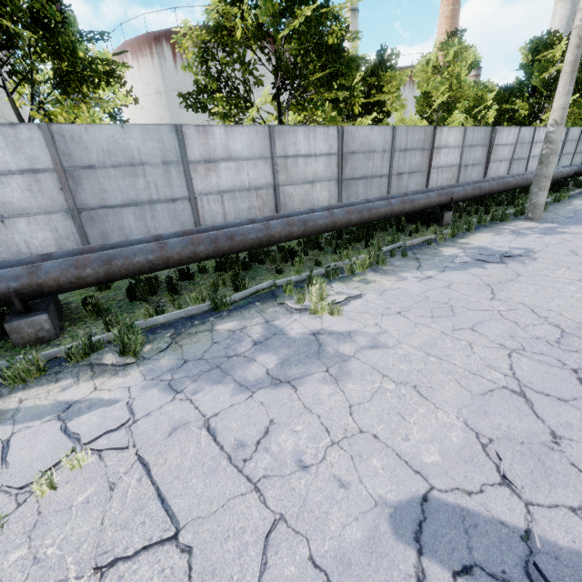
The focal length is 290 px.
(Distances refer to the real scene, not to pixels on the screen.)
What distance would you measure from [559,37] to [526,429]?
31980mm

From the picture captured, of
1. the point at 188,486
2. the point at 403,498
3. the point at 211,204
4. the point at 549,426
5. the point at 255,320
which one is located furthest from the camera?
the point at 211,204

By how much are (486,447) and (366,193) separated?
36.9 feet

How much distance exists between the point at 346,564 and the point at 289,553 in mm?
390

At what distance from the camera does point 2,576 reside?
2.04 metres

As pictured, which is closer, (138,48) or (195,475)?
(195,475)

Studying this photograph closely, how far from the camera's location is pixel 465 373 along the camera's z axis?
3.60 meters

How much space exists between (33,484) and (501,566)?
3.81 metres

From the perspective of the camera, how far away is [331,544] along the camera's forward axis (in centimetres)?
208

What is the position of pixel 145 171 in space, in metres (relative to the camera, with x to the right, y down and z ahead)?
(-3.86, -3.17, 7.70)

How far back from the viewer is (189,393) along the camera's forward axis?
11.9 ft

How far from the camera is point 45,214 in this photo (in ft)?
22.4

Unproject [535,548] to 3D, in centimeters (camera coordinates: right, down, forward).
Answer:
(166, 175, 197)

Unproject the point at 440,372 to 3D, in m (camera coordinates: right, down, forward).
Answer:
(1.87, 1.02, 3.64)

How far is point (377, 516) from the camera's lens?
2223mm

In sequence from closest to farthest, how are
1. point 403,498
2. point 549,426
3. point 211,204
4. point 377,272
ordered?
point 403,498, point 549,426, point 377,272, point 211,204

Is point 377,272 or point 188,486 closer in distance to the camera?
point 188,486

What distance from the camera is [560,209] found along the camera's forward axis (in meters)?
12.4

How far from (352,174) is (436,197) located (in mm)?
3299

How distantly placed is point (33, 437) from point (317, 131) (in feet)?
35.4

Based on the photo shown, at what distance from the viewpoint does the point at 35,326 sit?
4887 millimetres

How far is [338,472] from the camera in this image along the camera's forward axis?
2.56m
